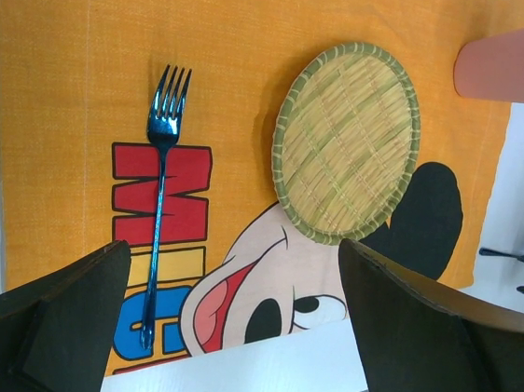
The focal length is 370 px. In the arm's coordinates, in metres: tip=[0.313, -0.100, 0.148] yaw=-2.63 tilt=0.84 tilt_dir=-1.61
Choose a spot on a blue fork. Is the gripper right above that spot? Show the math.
Blue fork: pixel (166, 109)
Spot straight below the gripper: (143, 200)
Offset right in the picture ≈ 0.018 m
Offset up in the picture ≈ 0.065 m
Picture right, in the arm's axes = (cos(yaw), sin(yaw)) = (cos(-2.63), sin(-2.63)) = (-0.872, -0.490)
Picture up, in the arm's axes = (-sin(yaw), cos(yaw)) = (0.490, -0.872)
Move = offset right × picture right + offset up × picture up = 0.018 × (-0.872, -0.490) + 0.065 × (0.490, -0.872) = (0.016, -0.066) m
Target = tip + move = (0.313, -0.100) + (0.016, -0.066) = (0.329, -0.166) m
Distance to move = √(0.016² + (-0.066)²) = 0.068 m
Lined up (within 0.02 m)? 0.068 ≥ 0.02, so no
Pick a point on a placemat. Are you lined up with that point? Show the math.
Placemat: pixel (88, 44)
Spot straight below the gripper: (143, 200)
Offset right in the picture ≈ -0.031 m
Offset up in the picture ≈ 0.102 m
Picture right, in the arm's axes = (cos(yaw), sin(yaw)) = (cos(-2.63), sin(-2.63)) = (-0.872, -0.490)
Picture up, in the arm's axes = (-sin(yaw), cos(yaw)) = (0.490, -0.872)
Move = offset right × picture right + offset up × picture up = -0.031 × (-0.872, -0.490) + 0.102 × (0.490, -0.872) = (0.077, -0.074) m
Target = tip + move = (0.313, -0.100) + (0.077, -0.074) = (0.390, -0.174) m
Distance to move = √(0.077² + (-0.074)²) = 0.107 m
Lined up (within 0.02 m)? 0.107 ≥ 0.02, so no
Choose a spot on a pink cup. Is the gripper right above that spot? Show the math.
Pink cup: pixel (489, 62)
Spot straight below the gripper: (143, 200)
Offset right in the picture ≈ 0.350 m
Offset up in the picture ≈ 0.118 m
Picture right, in the arm's axes = (cos(yaw), sin(yaw)) = (cos(-2.63), sin(-2.63)) = (-0.872, -0.490)
Picture up, in the arm's axes = (-sin(yaw), cos(yaw)) = (0.490, -0.872)
Move = offset right × picture right + offset up × picture up = 0.350 × (-0.872, -0.490) + 0.118 × (0.490, -0.872) = (-0.247, -0.274) m
Target = tip + move = (0.313, -0.100) + (-0.247, -0.274) = (0.066, -0.374) m
Distance to move = √((-0.247)² + (-0.274)²) = 0.369 m
Lined up (within 0.02 m)? 0.369 ≥ 0.02, so no
